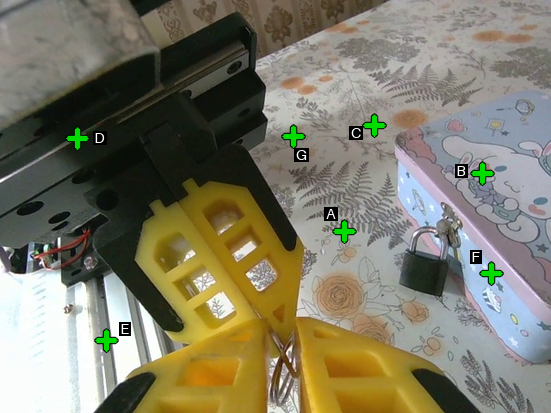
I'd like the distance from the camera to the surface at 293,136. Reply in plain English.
44.3 cm or so.

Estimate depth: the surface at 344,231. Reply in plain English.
Maybe 31.7 cm.

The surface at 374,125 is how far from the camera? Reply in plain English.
Around 41.9 cm.

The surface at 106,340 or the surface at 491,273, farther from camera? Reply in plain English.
The surface at 106,340, by depth.

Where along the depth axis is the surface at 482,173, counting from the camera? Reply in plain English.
Roughly 23.0 cm from the viewpoint.

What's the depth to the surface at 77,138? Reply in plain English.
Depth: 8.7 cm.

